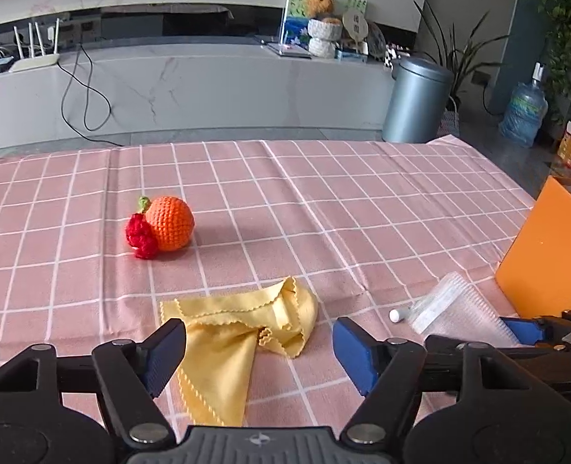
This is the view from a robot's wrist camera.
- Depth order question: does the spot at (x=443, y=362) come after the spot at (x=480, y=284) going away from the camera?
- Nope
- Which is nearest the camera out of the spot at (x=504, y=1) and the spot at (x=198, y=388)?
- The spot at (x=198, y=388)
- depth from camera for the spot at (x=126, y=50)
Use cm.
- 120.7 cm
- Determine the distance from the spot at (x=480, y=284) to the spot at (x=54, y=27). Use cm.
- 161.4 cm
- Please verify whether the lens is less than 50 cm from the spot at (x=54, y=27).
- Nope
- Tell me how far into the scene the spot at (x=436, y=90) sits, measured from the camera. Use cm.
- 135.0 cm
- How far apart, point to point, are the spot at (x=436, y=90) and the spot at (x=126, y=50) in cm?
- 124.1 cm
